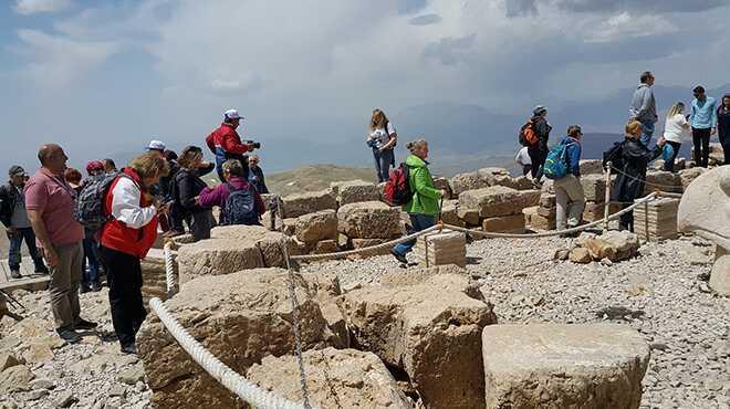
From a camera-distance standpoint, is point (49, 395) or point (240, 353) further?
point (49, 395)

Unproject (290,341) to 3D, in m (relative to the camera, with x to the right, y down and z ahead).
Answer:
(-0.44, 0.81, 3.36)

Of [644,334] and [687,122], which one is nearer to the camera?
[644,334]

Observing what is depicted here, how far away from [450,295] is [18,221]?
7723 mm

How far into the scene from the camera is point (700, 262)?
7.79 m

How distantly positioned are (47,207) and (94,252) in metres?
2.61

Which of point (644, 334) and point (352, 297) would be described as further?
point (644, 334)

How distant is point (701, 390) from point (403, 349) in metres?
2.63

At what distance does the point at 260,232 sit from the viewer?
5715 mm

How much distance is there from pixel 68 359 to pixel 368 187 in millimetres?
7812

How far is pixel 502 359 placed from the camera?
10.1 feet

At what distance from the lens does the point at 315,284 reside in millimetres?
4797

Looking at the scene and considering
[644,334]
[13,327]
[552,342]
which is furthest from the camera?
[13,327]

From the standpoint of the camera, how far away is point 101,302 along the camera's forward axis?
764 cm

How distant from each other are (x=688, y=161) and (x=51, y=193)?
51.2 feet

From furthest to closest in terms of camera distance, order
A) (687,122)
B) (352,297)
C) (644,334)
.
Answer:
(687,122) > (644,334) > (352,297)

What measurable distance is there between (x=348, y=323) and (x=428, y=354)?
93 cm

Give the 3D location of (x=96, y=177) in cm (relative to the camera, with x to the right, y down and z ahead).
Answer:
(-277, -28, 583)

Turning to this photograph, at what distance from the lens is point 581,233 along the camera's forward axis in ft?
33.2

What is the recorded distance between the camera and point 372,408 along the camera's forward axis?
2.70 m

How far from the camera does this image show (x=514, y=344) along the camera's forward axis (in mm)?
3219

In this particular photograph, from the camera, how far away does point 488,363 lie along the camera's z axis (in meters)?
3.12

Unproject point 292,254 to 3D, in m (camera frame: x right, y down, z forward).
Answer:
(-1.25, 0.87, 9.73)
